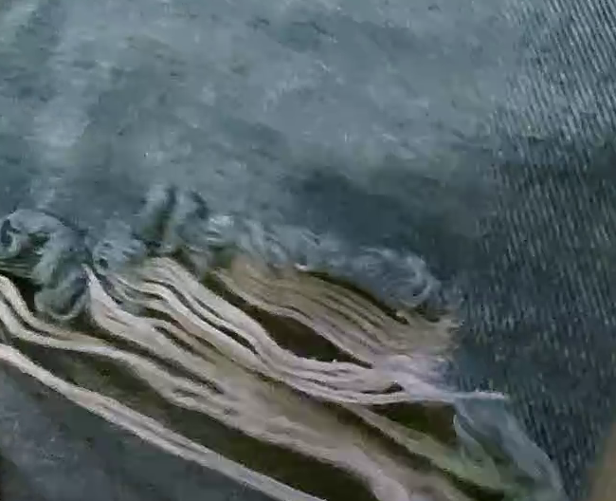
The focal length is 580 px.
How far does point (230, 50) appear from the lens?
0.668ft

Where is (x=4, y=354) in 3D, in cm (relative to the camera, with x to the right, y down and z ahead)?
(-11.6, 3.1, 19.5)

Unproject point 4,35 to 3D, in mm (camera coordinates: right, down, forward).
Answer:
(-150, -107, 239)

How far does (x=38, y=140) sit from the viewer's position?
0.715 ft

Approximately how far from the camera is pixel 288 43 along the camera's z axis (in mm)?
199

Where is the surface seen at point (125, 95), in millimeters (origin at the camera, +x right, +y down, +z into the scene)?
(-71, -61, 211)

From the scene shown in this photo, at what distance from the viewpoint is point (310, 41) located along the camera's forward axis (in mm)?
197

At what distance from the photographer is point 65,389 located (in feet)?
0.613

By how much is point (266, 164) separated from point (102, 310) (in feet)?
0.231

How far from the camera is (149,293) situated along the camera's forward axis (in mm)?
180

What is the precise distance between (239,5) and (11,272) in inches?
5.04

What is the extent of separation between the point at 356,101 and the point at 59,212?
0.113 meters

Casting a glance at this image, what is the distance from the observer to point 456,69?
0.586 feet

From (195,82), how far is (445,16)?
89 mm

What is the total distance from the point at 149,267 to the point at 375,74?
0.094m

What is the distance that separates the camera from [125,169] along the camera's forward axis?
0.654ft

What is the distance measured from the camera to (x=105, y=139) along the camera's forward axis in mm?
207
